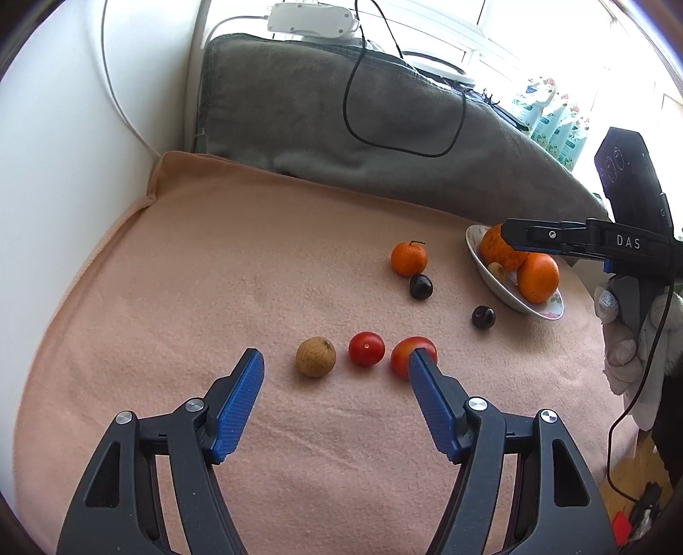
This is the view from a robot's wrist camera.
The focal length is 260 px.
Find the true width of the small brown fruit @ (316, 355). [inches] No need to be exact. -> 1 in, roughly.
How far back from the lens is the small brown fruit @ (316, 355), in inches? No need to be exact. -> It's about 6 in away.
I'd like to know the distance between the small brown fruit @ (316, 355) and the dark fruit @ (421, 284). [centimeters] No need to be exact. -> Roughly 13 cm.
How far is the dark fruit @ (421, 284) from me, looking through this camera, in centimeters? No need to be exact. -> 23 cm.
